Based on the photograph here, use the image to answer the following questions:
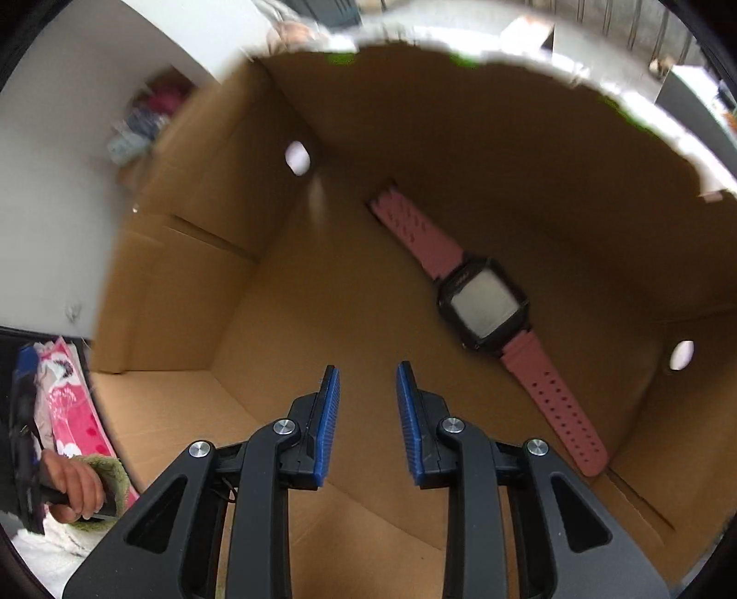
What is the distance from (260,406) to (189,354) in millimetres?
64

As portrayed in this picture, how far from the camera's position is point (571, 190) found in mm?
81

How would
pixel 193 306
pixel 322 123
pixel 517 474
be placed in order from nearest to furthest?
pixel 517 474 < pixel 322 123 < pixel 193 306

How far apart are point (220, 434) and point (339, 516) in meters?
0.093

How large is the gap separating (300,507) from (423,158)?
20.7 centimetres

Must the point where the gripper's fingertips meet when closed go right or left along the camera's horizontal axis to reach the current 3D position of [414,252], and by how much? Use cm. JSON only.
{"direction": "right", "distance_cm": 2.4}

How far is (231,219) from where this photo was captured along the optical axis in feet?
0.501

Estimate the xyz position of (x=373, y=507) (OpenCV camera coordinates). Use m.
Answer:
(0.005, 0.122, 0.140)

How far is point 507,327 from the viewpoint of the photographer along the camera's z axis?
115 millimetres

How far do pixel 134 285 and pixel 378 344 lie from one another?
0.458ft

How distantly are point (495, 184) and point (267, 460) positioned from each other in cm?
13.6

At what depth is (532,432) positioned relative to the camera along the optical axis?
0.116 meters

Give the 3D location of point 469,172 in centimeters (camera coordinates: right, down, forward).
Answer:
(4.8, -6.1, 11.4)

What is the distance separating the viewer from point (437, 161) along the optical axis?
0.395ft

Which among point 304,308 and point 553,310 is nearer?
point 553,310

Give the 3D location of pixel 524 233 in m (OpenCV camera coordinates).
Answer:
(0.081, -0.036, 0.125)

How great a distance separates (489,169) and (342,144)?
0.295 ft

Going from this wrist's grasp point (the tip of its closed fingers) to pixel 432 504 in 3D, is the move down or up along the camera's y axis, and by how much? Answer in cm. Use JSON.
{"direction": "down", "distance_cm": 7.6}

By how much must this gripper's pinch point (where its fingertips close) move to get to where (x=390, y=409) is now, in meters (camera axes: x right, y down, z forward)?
(0.013, 0.019, 0.015)

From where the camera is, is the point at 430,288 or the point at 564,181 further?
the point at 430,288

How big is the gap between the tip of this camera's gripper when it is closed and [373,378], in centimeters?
2.0

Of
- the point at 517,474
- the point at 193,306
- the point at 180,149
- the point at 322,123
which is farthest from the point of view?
the point at 193,306

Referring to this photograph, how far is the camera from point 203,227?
13.9 centimetres

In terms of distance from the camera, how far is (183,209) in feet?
0.398

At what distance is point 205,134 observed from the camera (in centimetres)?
10.8

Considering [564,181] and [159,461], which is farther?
[159,461]

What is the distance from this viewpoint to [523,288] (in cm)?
12.4
